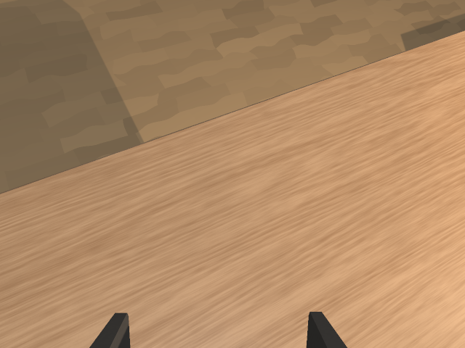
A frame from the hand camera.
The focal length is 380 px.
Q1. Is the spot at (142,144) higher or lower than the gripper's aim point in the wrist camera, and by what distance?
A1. up by 2.7 cm

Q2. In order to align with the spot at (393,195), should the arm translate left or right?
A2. right

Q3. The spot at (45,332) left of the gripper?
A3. yes

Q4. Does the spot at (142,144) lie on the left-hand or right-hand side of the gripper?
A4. left

